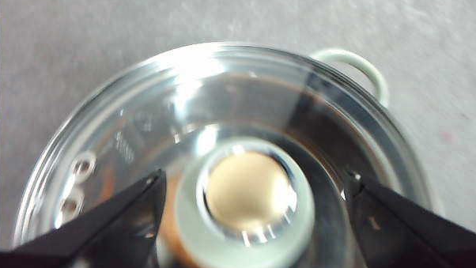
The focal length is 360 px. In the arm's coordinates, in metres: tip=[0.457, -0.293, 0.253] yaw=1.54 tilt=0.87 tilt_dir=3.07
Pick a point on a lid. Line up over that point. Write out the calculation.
Lid: pixel (253, 198)
Going straight down, the gripper lands at: (251, 202)
Error right in the picture ≈ 0.001 m
Error up in the picture ≈ 0.002 m
Picture right, in the arm's axes = (cos(yaw), sin(yaw)) = (cos(1.54), sin(1.54)) = (0.031, 1.000)
Picture up, in the arm's axes = (-sin(yaw), cos(yaw)) = (-1.000, 0.031)
Move = error right · picture right + error up · picture up = 0.001 · (0.031, 1.000) + 0.002 · (-1.000, 0.031) = (-0.002, 0.001) m
Goal = tip + move = (0.457, -0.293) + (-0.002, 0.001) = (0.455, -0.292) m
Length of the move = √((-0.002)² + 0.001²) = 0.002 m
Lined up already (within 0.02 m)? 0.002 < 0.02, so yes
